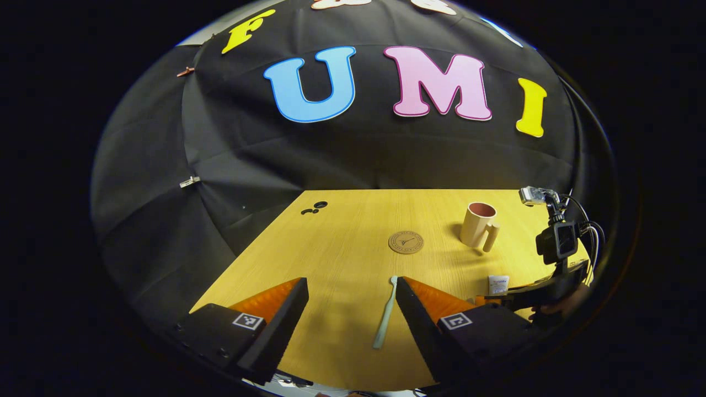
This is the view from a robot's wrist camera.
From the lens, pixel [378, 198] is about 25 inches away.
Of pixel [371, 163] and pixel [486, 275], the camera is closer to pixel [486, 275].
From pixel [371, 163] to pixel [251, 321] it is 24 inches.
Between pixel [251, 321] and pixel [405, 259], the one more in the foreground is pixel [251, 321].
